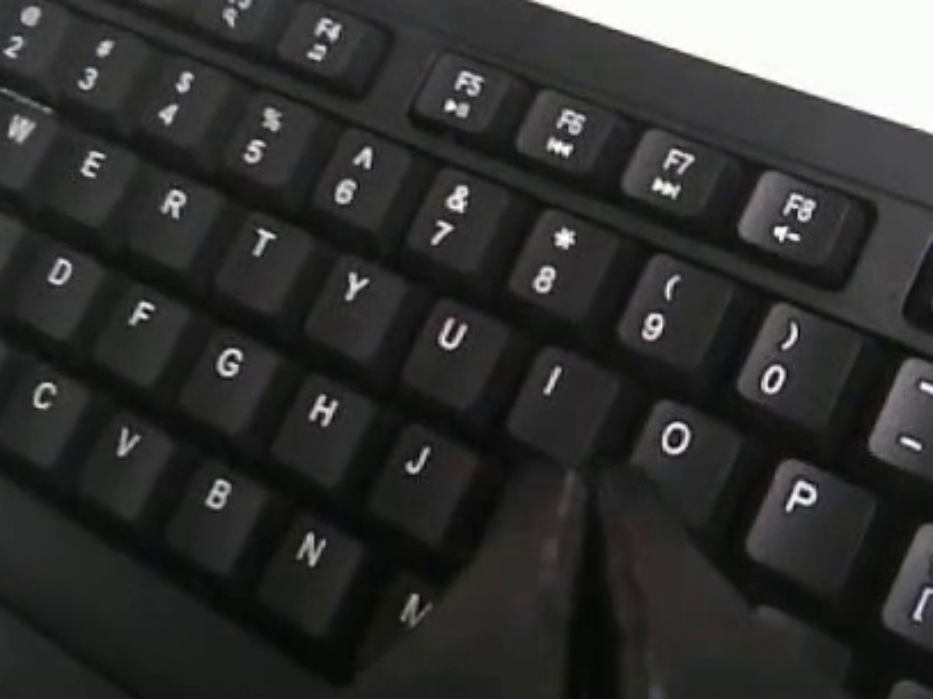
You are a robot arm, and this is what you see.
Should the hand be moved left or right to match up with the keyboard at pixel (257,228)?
Pretty sure it's left.
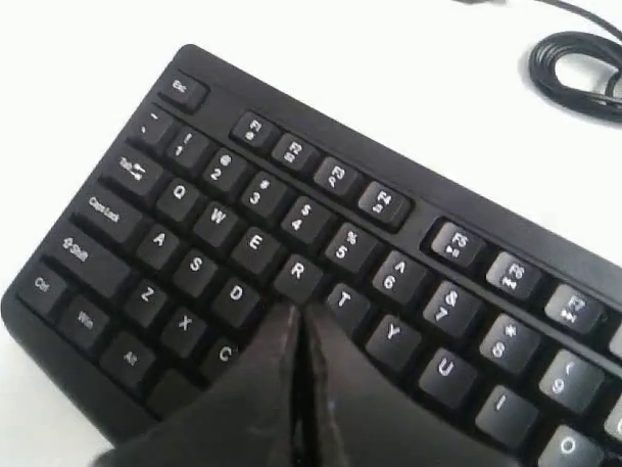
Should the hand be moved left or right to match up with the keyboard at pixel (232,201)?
Pretty sure it's left.
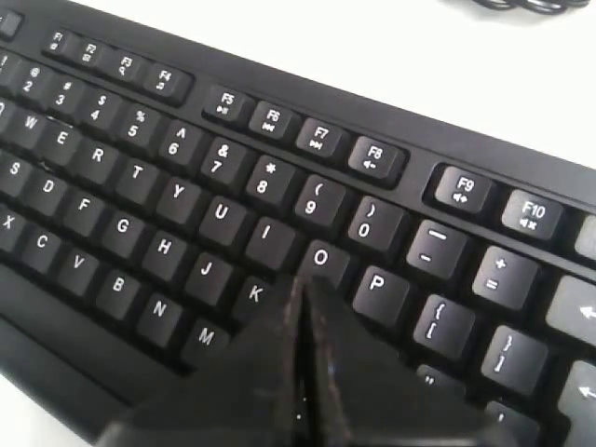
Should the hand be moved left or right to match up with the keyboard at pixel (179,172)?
Pretty sure it's left.
